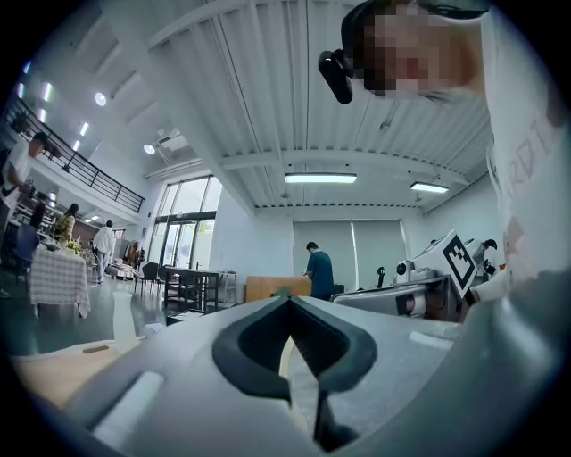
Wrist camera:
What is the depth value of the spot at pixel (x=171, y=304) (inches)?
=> Looks like 78.3 inches.
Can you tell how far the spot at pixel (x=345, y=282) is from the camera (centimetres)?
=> The spot at pixel (x=345, y=282) sits about 336.6 centimetres away.
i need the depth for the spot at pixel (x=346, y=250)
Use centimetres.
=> Its depth is about 361.0 centimetres.
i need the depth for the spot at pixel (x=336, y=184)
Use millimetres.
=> Roughly 2813 millimetres from the viewpoint.
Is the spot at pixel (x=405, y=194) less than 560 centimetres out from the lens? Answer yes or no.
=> Yes.
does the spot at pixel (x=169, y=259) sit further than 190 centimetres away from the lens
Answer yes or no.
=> Yes.
